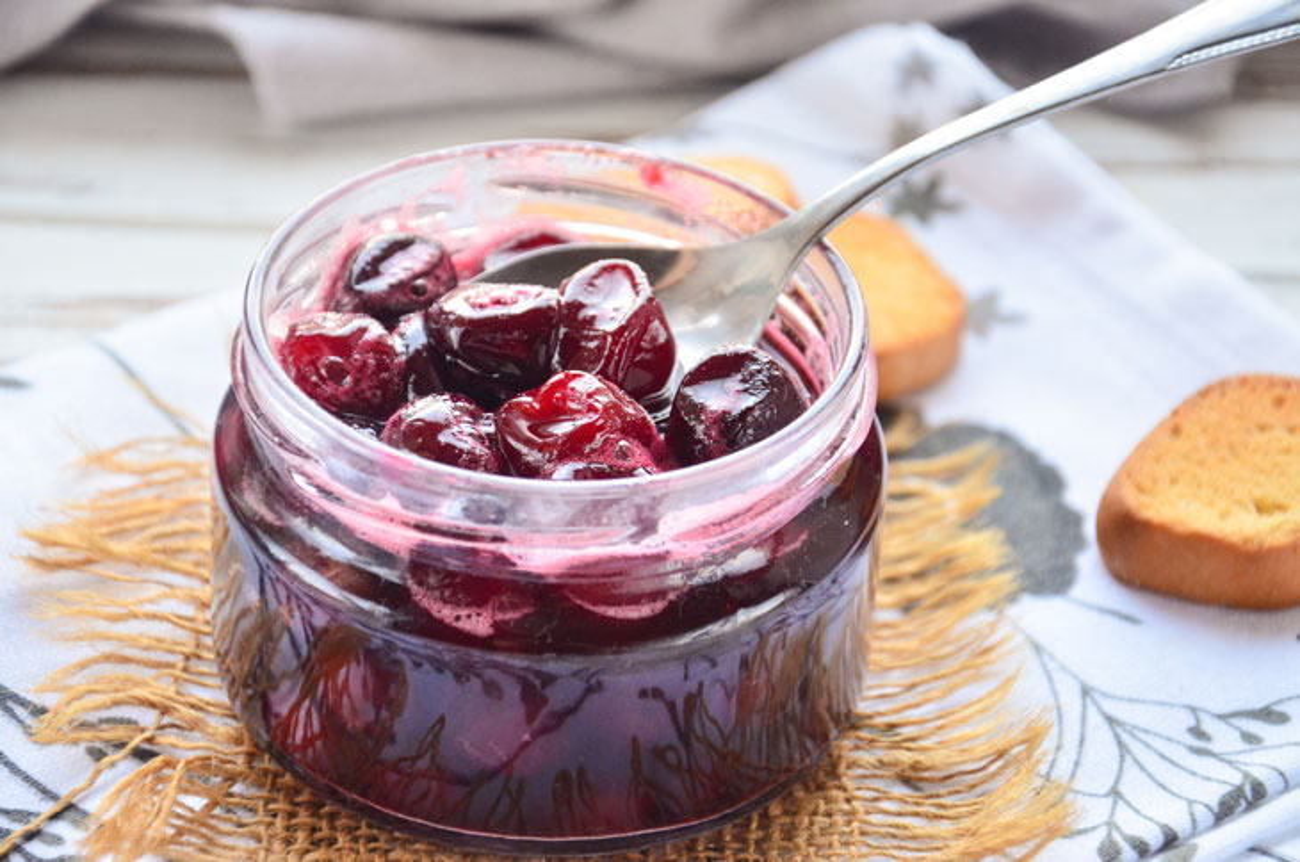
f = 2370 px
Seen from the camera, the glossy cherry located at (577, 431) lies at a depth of twenty-nine centimetres.
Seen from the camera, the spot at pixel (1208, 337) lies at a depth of forty-two centimetres.
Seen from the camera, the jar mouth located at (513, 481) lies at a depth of twenty-eight centimetres.
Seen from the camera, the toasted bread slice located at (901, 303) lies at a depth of forty-two centimetres.
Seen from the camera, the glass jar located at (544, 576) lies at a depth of twenty-eight centimetres.
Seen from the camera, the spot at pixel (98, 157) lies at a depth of forty-eight centimetres.
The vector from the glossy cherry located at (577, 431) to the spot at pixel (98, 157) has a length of twenty-two centimetres.
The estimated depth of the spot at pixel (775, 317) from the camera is thirty-five centimetres.
